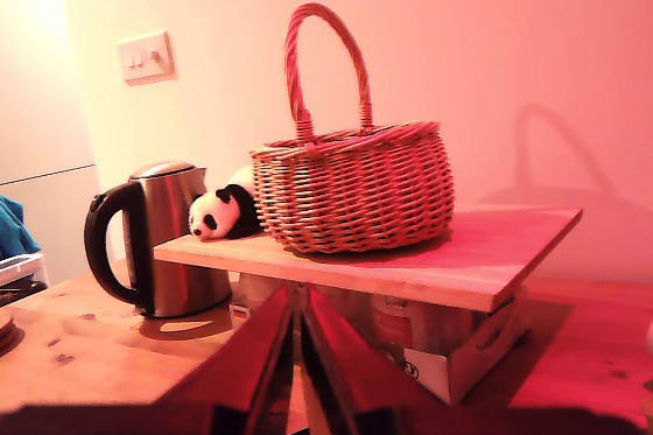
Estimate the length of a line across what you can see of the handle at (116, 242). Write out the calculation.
Real span ~ 17.0 cm
Opposite edges: (111, 189), (122, 300)
Span in pixels = sqrt((122 - 111)**2 + (300 - 189)**2) = 112 px
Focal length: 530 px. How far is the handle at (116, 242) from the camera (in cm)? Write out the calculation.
Distance from the camera = focal length * real span / span in pixels = 530 * 17.0 / 112 = 80.4 cm
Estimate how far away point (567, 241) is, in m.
0.774
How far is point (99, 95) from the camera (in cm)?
122.8
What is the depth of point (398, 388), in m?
0.083
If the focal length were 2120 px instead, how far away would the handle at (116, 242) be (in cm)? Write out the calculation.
Distance from the camera = focal length * real span / span in pixels = 2120 * 17.0 / 112 = 321.8 cm
